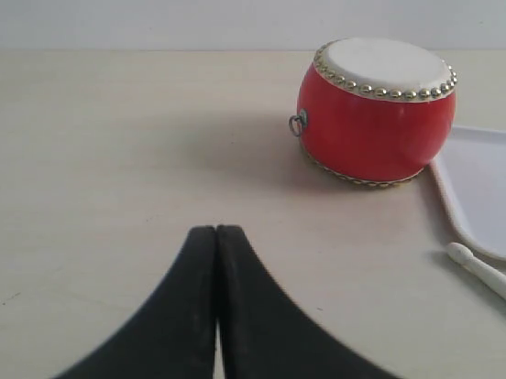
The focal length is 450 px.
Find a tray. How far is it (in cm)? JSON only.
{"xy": [480, 200], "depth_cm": 40.9}
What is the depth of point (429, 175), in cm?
44.3
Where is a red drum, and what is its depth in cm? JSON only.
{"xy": [378, 114], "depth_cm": 37.2}
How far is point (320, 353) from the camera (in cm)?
6.4
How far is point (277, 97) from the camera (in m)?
0.56
